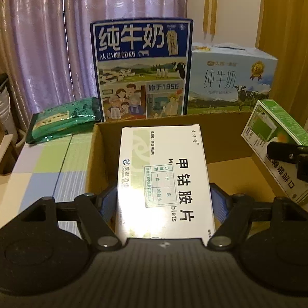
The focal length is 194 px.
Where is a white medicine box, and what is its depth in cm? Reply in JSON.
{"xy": [164, 178], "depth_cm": 14.3}
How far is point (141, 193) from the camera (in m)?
0.136
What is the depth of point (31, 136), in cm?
42.5
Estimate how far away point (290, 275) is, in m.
0.037
